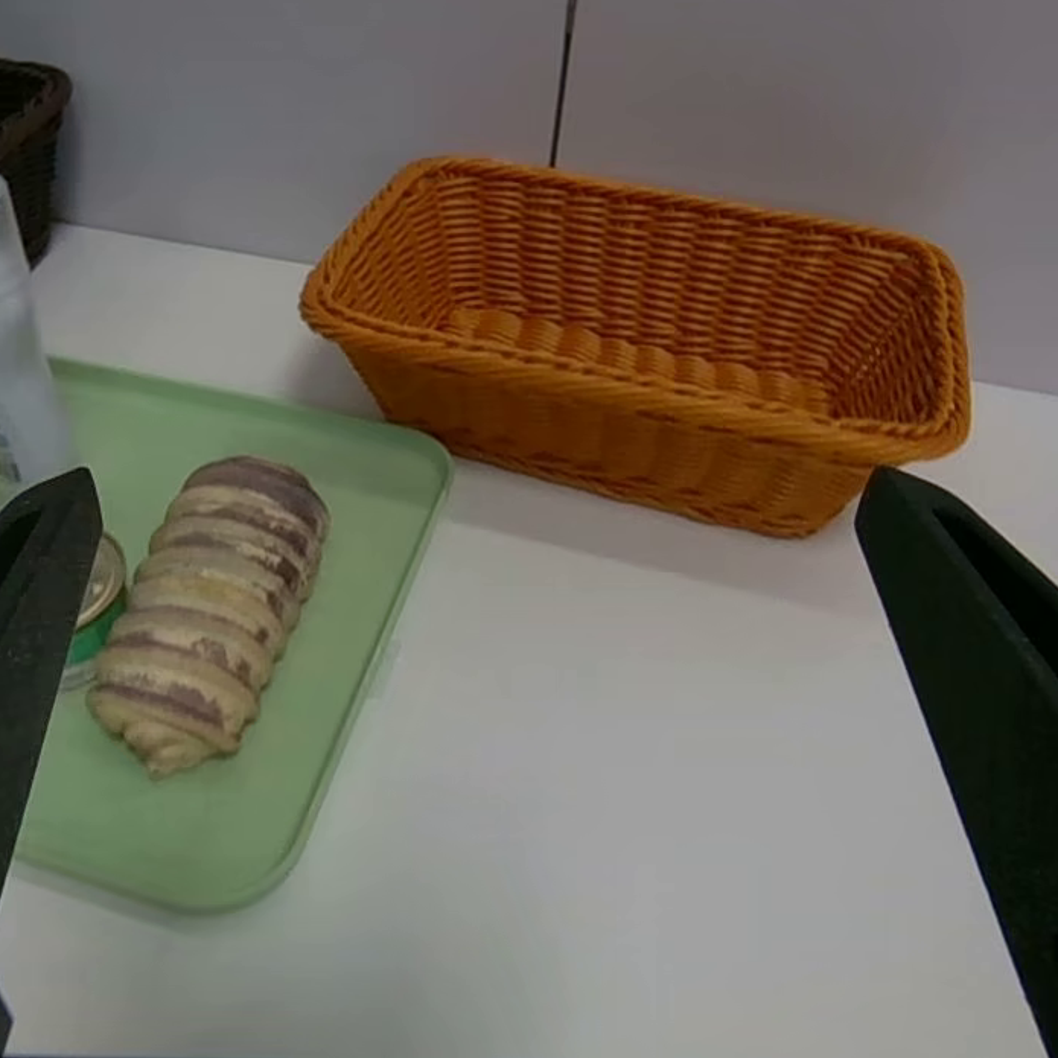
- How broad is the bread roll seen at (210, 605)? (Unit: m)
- Somewhere near 0.067 meters.
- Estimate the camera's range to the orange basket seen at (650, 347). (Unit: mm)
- Maybe 575 millimeters.
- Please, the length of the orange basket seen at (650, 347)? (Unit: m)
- It measures roughly 0.286 meters.
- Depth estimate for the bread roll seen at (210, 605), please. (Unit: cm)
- Looks like 37.5 centimeters.
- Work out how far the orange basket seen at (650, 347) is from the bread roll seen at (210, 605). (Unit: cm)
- Somewhere around 32.7 centimeters.
